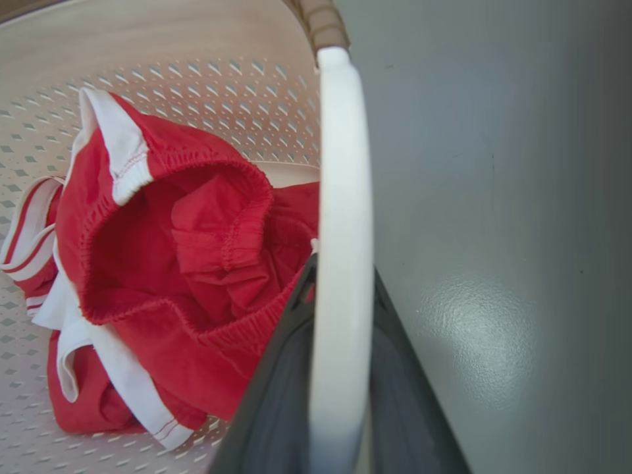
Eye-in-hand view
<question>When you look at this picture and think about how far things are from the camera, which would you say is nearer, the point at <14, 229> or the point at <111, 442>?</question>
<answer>The point at <111, 442></answer>
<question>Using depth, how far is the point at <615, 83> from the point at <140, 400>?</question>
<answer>36.7 cm</answer>
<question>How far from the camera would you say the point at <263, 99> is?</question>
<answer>19.0 cm</answer>
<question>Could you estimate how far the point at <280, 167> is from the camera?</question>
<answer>23.4 cm</answer>
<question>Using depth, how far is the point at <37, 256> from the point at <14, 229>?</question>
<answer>3.1 cm</answer>
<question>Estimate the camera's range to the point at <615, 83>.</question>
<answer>21.2 cm</answer>
